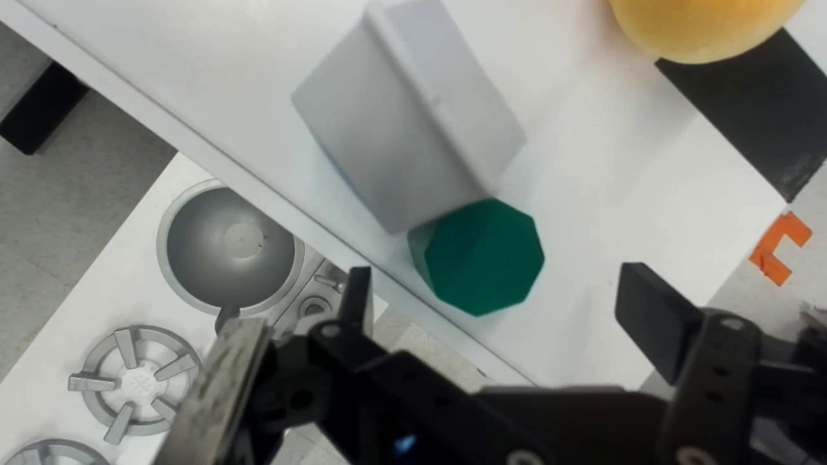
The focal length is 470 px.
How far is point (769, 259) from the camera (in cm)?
109.8
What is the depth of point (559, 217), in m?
0.196
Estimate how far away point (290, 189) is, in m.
0.182
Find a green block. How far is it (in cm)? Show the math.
Location: (475, 249)
Edge pixels: (423, 278), (538, 238)
Size in the image = √((538 - 423)² + (278 - 238)²) = 122 px
Physical size ≈ 4.0 cm
Distance from the camera = focal length × physical size / size in the image = 470 × 4.0 / 122 = 15.4 cm
